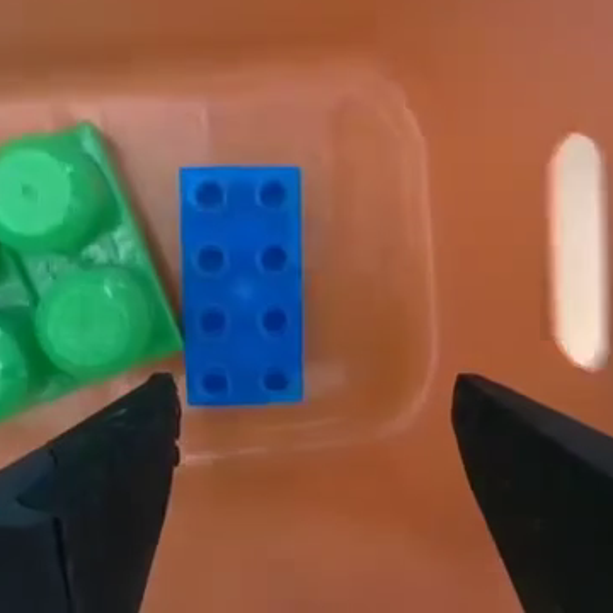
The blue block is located 0.036 m from the end effector's fingertips.
